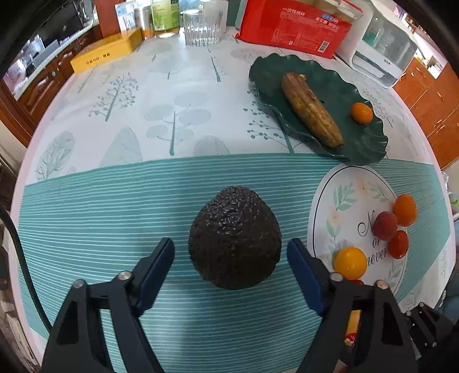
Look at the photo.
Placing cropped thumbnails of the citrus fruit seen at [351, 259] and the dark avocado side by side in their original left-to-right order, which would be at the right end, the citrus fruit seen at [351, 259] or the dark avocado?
the citrus fruit
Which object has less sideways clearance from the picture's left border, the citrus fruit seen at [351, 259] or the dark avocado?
the dark avocado
